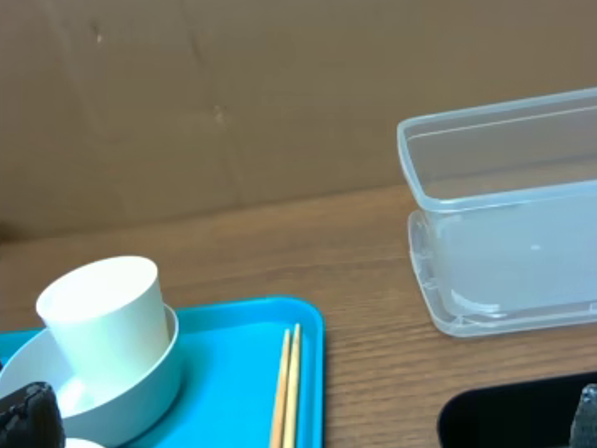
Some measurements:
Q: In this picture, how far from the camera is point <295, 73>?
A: 57.5 centimeters
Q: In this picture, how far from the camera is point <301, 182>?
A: 63.6 centimeters
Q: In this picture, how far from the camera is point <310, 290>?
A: 46.6 centimeters
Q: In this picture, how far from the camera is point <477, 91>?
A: 56.9 centimeters
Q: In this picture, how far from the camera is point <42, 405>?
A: 9.1 centimeters
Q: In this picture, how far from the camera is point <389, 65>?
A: 56.3 centimeters
